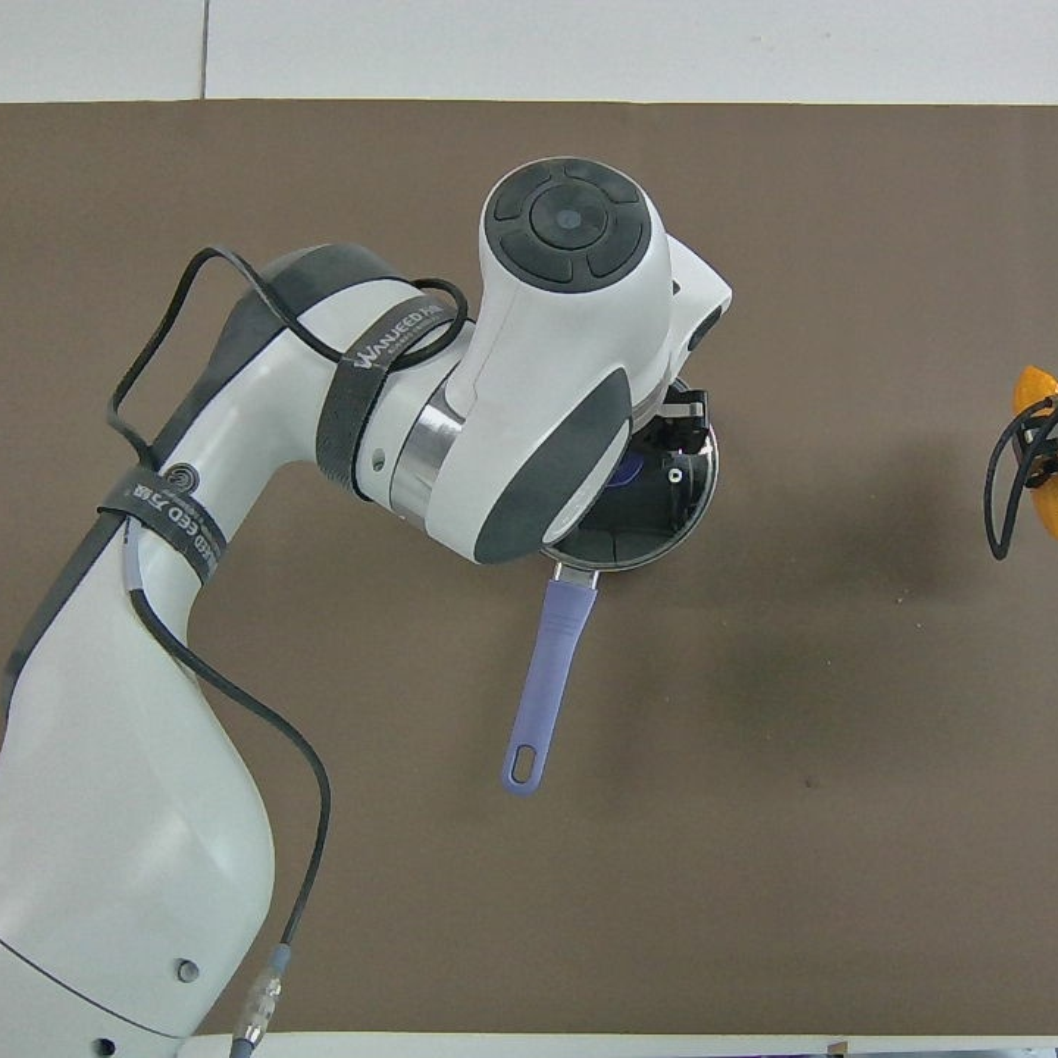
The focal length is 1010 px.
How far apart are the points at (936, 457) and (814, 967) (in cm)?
43.4
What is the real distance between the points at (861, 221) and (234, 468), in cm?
63.4
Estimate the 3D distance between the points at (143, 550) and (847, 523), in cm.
59.1
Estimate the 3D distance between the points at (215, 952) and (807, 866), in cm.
56.8
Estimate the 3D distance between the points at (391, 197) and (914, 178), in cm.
46.2
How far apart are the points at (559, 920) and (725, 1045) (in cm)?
16.7
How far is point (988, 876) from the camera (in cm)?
82.4
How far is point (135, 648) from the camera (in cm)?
38.5
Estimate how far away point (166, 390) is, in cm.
87.1
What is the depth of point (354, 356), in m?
0.430
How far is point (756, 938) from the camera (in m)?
0.818
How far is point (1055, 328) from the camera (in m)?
0.876
